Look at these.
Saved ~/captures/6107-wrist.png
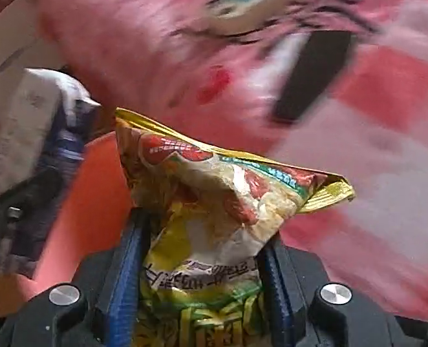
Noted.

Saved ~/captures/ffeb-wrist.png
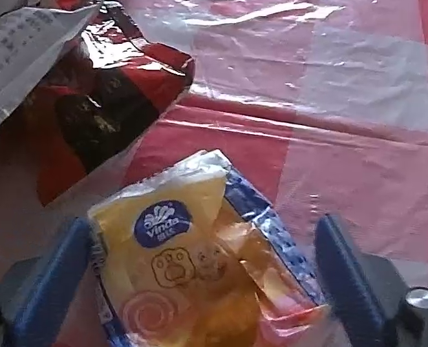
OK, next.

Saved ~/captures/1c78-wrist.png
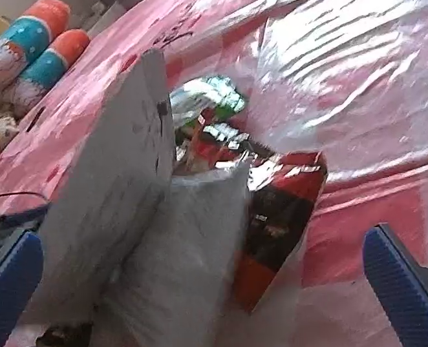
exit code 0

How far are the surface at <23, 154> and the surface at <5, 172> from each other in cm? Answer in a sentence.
A string stretched from the surface at <23, 154> to the surface at <5, 172> would measure 11.0 cm.
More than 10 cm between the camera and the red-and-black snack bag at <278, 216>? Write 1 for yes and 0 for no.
1
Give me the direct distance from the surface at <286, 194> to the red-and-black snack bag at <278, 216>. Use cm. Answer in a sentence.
A straight line from the surface at <286, 194> to the red-and-black snack bag at <278, 216> would be 1.0 cm long.
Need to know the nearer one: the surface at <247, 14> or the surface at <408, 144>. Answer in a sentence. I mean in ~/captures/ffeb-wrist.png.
Depth-wise, of the surface at <247, 14> and the surface at <408, 144>, the nearer is the surface at <408, 144>.
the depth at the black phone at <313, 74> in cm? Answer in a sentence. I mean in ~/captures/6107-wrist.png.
From the lens, the black phone at <313, 74> is about 38.4 cm away.
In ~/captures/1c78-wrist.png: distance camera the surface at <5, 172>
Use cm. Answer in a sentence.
Looking through the camera, the surface at <5, 172> is about 130.2 cm away.
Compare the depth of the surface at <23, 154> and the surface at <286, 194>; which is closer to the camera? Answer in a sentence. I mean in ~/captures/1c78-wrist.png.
Of the surface at <23, 154> and the surface at <286, 194>, the shallower in depth is the surface at <286, 194>.
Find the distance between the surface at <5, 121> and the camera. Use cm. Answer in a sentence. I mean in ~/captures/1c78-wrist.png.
The surface at <5, 121> sits 175.1 cm from the camera.
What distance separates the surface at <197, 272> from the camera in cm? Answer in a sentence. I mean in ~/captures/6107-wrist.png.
The surface at <197, 272> appears at a camera distance of 10.1 cm.
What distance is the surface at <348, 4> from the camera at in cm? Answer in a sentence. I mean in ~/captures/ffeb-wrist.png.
The estimated depth of the surface at <348, 4> from the camera is 19.0 cm.
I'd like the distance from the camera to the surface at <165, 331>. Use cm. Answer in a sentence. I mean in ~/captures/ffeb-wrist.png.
The surface at <165, 331> has a depth from the camera of 10.6 cm.
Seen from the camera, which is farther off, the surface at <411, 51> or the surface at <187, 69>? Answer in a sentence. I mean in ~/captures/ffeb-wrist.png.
Comparing the surface at <411, 51> with the surface at <187, 69>, the object at greater depth is the surface at <411, 51>.
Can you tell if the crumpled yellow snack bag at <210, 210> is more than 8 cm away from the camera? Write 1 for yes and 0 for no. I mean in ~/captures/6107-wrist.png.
1
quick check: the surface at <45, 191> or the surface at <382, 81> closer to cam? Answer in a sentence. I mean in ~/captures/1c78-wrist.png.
In the depth comparison of the surface at <45, 191> and the surface at <382, 81>, the closer one is the surface at <382, 81>.
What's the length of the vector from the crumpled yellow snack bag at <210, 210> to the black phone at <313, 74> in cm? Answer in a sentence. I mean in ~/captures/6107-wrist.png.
A string stretched from the crumpled yellow snack bag at <210, 210> to the black phone at <313, 74> would measure 31.6 cm.
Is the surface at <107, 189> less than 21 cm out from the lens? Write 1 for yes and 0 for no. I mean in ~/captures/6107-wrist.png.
0
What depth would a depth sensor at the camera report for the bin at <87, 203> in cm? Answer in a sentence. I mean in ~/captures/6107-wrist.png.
The camera is separated from the bin at <87, 203> by 45.1 cm.
